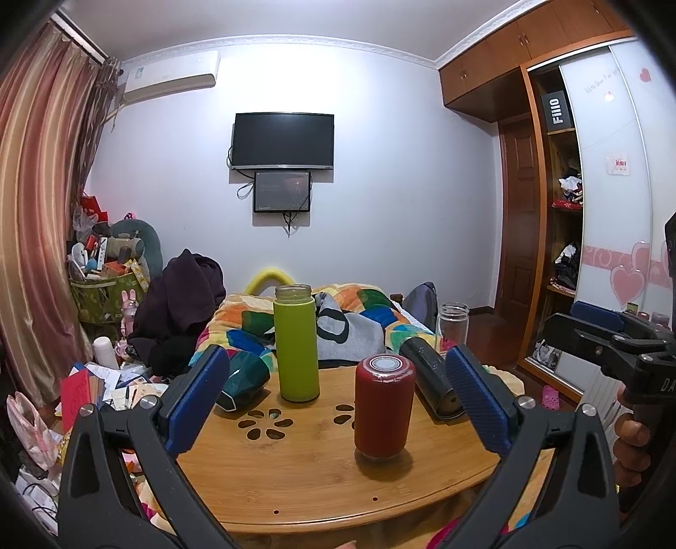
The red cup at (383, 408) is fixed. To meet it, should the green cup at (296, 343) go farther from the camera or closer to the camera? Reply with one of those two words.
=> closer
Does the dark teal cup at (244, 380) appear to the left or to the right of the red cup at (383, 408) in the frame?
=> left
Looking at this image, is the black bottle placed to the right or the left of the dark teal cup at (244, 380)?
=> right
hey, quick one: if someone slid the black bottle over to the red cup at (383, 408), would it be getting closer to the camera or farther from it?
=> closer
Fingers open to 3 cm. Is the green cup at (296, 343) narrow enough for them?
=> No
